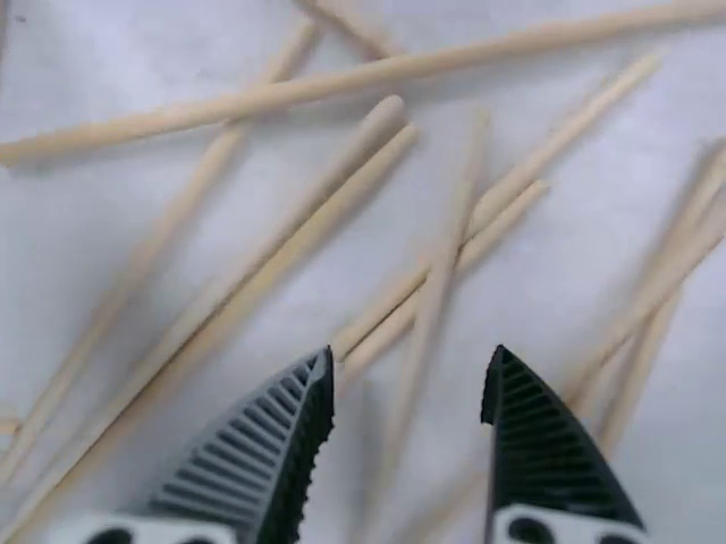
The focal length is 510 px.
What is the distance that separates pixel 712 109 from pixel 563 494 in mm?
86

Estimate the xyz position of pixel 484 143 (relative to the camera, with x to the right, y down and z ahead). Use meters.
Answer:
(0.030, -0.027, 0.115)

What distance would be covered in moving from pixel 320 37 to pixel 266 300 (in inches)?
2.47

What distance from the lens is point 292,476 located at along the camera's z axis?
95mm

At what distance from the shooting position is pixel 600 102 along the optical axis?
0.11 meters

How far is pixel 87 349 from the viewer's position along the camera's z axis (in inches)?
5.33

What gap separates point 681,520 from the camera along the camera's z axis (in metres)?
0.15

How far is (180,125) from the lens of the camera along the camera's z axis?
0.11 m

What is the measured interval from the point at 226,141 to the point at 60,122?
0.04m

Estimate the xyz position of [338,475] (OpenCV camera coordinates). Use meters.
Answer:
(-0.004, 0.060, 0.150)

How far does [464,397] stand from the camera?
0.14 m

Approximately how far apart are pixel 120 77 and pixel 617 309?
0.13 metres

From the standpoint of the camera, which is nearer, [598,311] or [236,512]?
[236,512]

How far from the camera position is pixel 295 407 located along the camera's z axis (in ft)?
0.35

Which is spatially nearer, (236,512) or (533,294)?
(236,512)

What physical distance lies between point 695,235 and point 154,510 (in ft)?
0.42

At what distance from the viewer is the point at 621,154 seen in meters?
0.12

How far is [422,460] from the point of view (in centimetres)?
14.7

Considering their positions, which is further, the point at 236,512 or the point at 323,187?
the point at 323,187

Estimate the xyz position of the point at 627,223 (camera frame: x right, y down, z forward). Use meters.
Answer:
(0.065, -0.010, 0.121)

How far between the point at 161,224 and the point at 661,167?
4.51 inches
